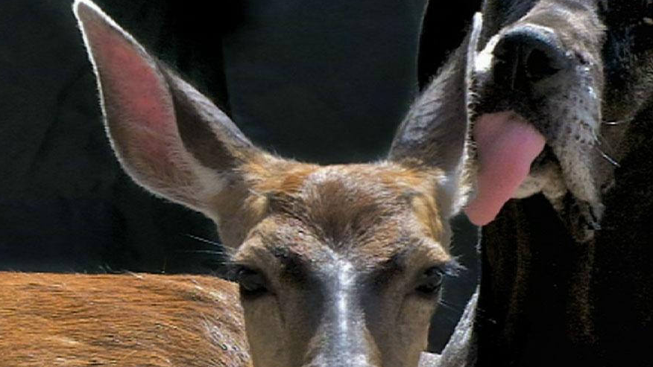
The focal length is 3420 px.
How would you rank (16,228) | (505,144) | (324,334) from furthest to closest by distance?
(16,228) → (505,144) → (324,334)

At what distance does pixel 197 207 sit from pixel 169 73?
0.94ft

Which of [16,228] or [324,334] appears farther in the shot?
[16,228]

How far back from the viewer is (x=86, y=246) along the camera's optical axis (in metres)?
11.3

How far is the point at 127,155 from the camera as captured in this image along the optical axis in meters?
6.69

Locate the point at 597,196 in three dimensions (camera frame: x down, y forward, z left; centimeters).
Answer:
(3, 694, -55)

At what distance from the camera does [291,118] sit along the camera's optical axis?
11.4 m

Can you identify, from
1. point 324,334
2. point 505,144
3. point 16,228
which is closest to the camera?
point 324,334

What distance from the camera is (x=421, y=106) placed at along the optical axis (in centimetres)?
674

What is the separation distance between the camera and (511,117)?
22.3ft

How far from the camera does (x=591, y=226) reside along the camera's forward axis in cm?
702

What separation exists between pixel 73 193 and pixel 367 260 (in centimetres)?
536

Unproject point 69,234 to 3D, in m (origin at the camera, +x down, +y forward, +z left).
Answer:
(0.17, 11.23, 0.85)

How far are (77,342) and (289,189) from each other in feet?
4.25

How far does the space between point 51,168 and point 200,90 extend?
2.01 ft

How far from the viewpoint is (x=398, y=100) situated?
11.3 m

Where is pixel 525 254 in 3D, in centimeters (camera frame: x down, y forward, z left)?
(15, 730, -43)

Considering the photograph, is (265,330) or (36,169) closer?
(265,330)

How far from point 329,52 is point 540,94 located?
15.5ft

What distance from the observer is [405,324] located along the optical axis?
239 inches

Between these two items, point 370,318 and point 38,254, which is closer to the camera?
point 370,318

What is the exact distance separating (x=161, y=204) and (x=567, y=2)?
442 cm

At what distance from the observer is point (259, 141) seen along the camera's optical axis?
445 inches
